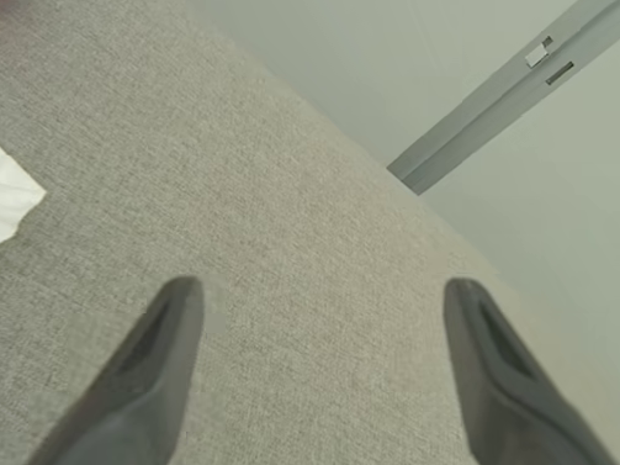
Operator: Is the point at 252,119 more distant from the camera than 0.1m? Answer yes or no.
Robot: Yes
